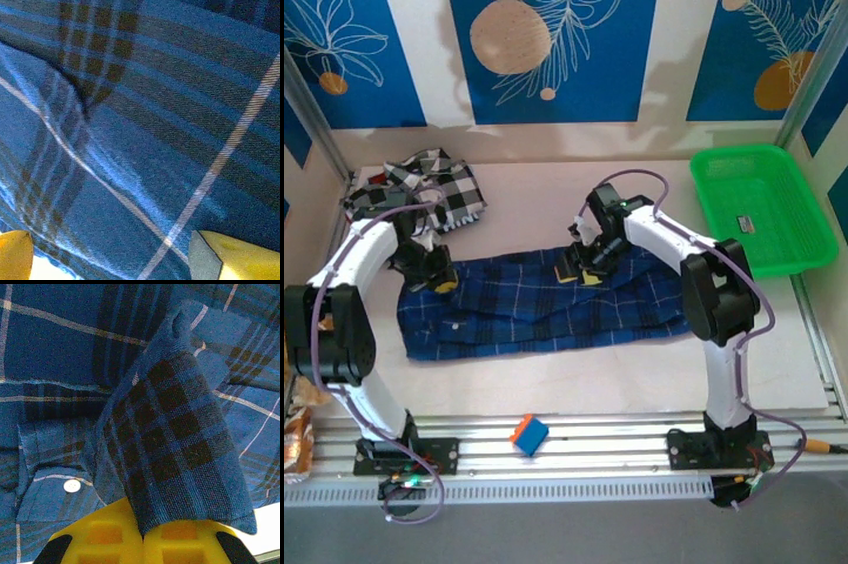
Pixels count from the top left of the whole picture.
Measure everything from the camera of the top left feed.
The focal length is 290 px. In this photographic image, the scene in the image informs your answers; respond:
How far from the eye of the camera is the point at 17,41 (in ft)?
0.460

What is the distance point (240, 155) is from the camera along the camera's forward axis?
0.101 meters

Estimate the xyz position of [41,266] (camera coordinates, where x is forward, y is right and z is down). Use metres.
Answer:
(0.252, -0.090, 0.116)

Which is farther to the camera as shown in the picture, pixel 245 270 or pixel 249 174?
pixel 249 174

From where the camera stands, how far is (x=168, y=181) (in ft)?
0.375

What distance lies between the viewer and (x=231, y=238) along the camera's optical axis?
0.282ft

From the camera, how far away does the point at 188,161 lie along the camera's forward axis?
11.0cm

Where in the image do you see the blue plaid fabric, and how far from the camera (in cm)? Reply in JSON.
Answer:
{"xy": [118, 150], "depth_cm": 12.0}

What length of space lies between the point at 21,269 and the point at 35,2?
0.363 feet

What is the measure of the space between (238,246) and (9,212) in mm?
191

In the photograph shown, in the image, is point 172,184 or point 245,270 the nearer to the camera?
point 245,270

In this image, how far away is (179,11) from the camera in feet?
0.324

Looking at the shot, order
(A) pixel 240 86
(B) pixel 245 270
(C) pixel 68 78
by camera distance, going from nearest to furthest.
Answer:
(B) pixel 245 270
(A) pixel 240 86
(C) pixel 68 78

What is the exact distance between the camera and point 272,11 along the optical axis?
0.296ft

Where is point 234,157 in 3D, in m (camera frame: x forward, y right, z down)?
(0.102, 0.032, 0.006)

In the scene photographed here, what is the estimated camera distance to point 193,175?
0.110 m

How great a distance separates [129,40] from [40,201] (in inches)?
3.86

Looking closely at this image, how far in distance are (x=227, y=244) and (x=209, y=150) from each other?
0.113 ft
